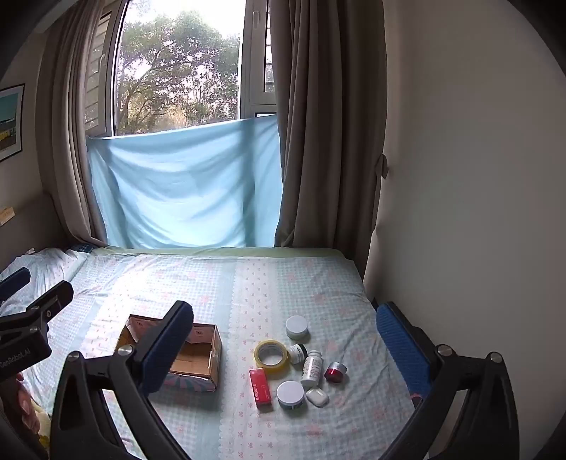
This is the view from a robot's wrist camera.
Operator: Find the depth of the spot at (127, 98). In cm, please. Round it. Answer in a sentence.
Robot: The range from the camera to the spot at (127, 98) is 83cm.
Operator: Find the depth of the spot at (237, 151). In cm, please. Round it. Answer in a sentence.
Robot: From the lens, the spot at (237, 151) is about 105cm away.
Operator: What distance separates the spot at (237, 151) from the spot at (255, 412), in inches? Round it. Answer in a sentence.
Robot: Between the spot at (237, 151) and the spot at (255, 412), the distance is 44in.
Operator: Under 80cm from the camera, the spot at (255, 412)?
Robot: Yes
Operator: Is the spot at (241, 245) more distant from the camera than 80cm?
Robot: Yes
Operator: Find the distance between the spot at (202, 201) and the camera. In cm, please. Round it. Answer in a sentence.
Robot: Along the camera's viewing axis, the spot at (202, 201) is 116cm out.
